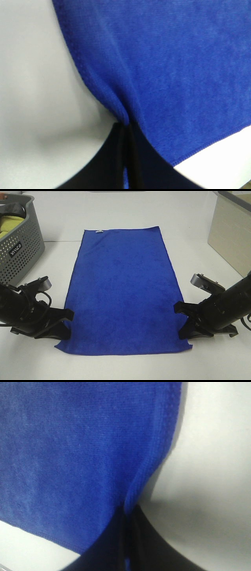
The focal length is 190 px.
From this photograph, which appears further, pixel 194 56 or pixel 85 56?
pixel 194 56

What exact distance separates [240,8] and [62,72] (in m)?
0.154

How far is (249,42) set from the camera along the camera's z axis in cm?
17.8

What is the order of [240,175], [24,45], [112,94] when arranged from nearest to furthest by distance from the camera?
1. [24,45]
2. [112,94]
3. [240,175]

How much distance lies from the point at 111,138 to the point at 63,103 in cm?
3.5

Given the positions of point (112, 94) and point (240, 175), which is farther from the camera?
point (240, 175)

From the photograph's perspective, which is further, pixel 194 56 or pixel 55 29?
pixel 194 56

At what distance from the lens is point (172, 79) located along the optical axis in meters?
0.142

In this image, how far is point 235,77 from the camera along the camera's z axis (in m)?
0.177

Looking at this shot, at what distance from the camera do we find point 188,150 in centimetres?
16.3

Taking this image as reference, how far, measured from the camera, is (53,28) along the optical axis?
0.331 ft

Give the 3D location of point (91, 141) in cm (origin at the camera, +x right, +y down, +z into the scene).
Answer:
(-2.1, 3.5, 12.1)

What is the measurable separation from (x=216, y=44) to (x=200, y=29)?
0.022 m

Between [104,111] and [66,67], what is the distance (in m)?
0.036

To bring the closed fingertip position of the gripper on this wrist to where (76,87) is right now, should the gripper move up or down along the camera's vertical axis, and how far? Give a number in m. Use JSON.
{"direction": "up", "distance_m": 0.031}

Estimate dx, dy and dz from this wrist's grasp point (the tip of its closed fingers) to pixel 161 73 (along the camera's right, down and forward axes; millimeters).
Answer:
(26, -40, 15)

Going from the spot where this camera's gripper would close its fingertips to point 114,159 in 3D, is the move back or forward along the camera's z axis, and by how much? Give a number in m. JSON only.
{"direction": "back", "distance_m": 0.043}

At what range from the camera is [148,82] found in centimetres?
13.2

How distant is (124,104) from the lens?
0.122 m

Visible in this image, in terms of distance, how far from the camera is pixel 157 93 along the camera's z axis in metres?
0.137

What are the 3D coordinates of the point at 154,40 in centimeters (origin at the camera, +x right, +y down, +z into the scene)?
(2.0, -3.0, 12.9)

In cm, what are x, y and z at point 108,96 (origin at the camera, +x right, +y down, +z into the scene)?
(-1.0, 0.6, 11.5)

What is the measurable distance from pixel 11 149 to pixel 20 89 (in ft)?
0.104

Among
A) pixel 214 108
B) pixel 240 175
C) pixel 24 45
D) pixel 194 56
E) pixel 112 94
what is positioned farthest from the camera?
pixel 240 175

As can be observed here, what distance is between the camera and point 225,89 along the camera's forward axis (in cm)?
17.3

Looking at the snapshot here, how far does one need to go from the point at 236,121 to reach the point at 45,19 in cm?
18.6

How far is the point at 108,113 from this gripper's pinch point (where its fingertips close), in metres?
0.018
